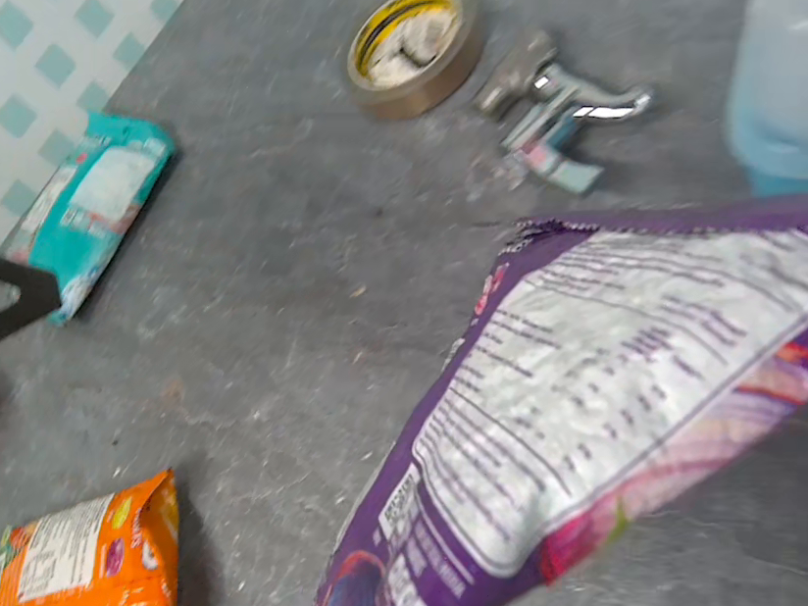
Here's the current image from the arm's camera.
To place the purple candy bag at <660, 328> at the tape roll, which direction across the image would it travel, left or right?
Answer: left
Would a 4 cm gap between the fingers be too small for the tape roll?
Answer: yep
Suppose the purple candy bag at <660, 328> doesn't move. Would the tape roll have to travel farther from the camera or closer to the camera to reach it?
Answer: closer
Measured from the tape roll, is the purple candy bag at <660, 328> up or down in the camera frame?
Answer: down
